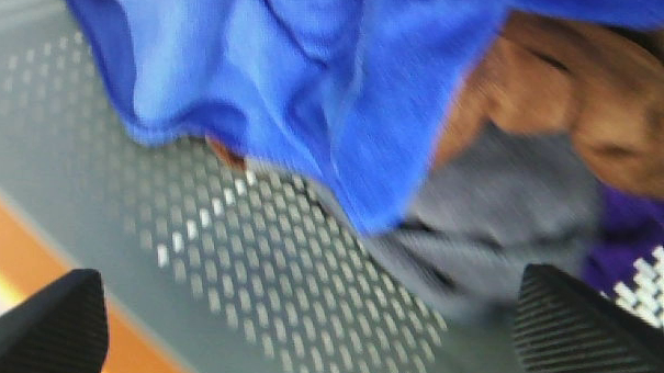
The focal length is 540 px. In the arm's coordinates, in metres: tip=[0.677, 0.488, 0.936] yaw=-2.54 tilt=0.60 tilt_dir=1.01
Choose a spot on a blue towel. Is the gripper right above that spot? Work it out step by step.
Blue towel: at (292, 34)
Spot straight below the gripper: (489, 86)
Gap right in the picture ≈ -0.082 m
Gap up in the picture ≈ 0.009 m
Picture right, in the arm's axes = (cos(yaw), sin(yaw)) = (cos(-2.54), sin(-2.54)) = (-0.824, -0.566)
Picture up, in the arm's axes = (-sin(yaw), cos(yaw)) = (0.566, -0.824)
Move = gap right × picture right + gap up × picture up = -0.082 × (-0.824, -0.566) + 0.009 × (0.566, -0.824) = (0.073, 0.039) m
Goal = tip + move = (0.677, 0.488) + (0.073, 0.039) = (0.750, 0.527) m
Distance to move = √(0.073² + 0.039²) = 0.083 m
Lined up (within 0.02 m)? 0.083 ≥ 0.02, so no
